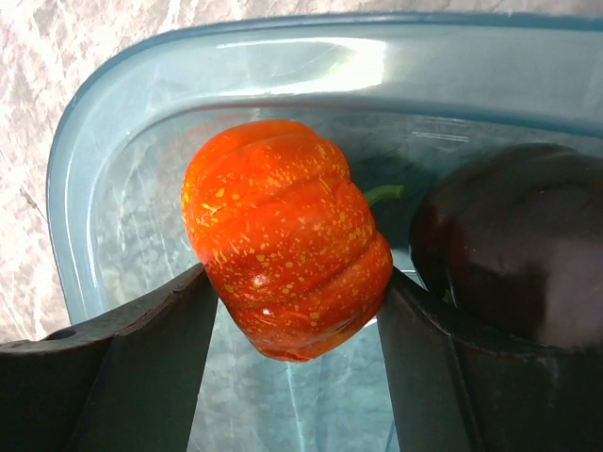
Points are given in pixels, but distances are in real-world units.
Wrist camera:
How much is the distance from the spot at (281, 404) to the spot at (423, 399)? -> 17.3 centimeters
How far apart are the spot at (301, 217) and the spot at (315, 137) in real space, point to point? -> 3.1 centimeters
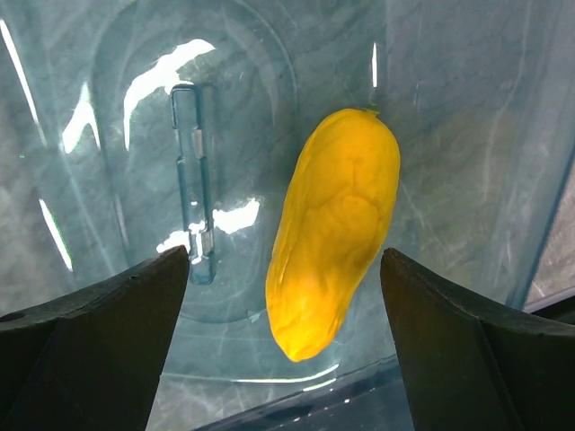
How much is the distance from the spot at (210, 312) to the spot at (411, 39)? -> 18.6 centimeters
How far apart are the spot at (125, 124) and the spot at (166, 173) in real space, point to point? -> 3.1 centimeters
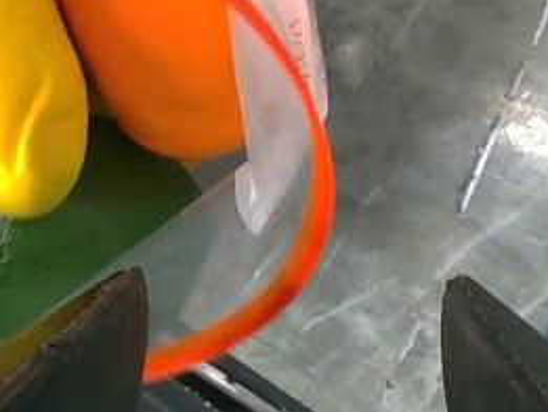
How much is the distance from the spot at (164, 215) to the spot at (433, 5)? -> 11.7 centimeters
How far apart are the spot at (246, 318) and the spot at (26, 301) in real space, point to point? -> 7.0 centimeters
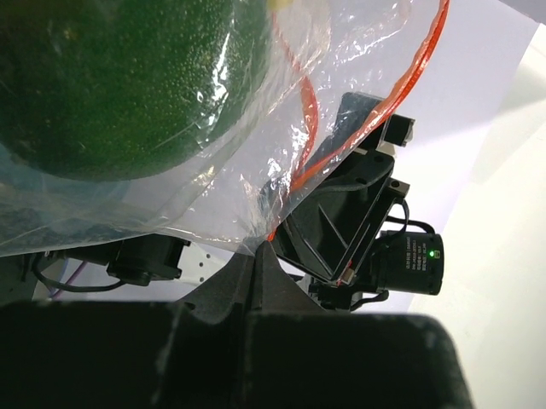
How much is the distance from the spot at (513, 159) to the spot at (502, 179)? -> 4.6 centimeters
How far apart are the spot at (445, 309) and the spot at (363, 179) in real space, point to point? -> 71.4 centimeters
